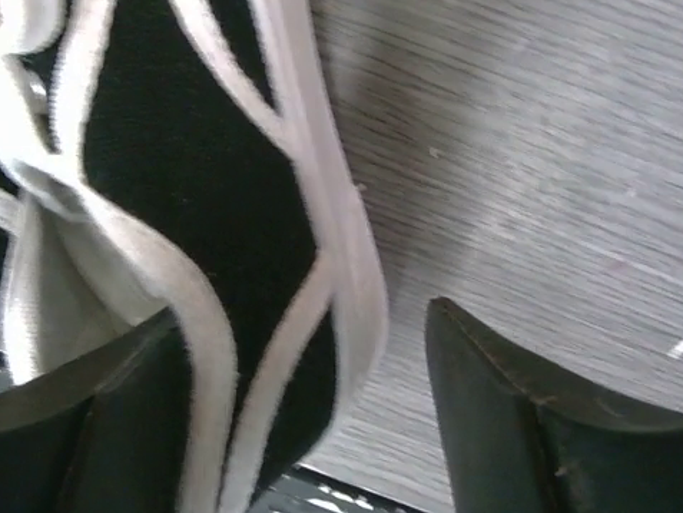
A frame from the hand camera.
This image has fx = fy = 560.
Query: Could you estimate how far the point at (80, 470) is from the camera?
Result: 7.5 cm
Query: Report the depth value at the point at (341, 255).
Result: 11.7 cm
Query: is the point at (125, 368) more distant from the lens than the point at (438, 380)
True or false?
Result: False
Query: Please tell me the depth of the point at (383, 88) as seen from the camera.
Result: 15.5 cm
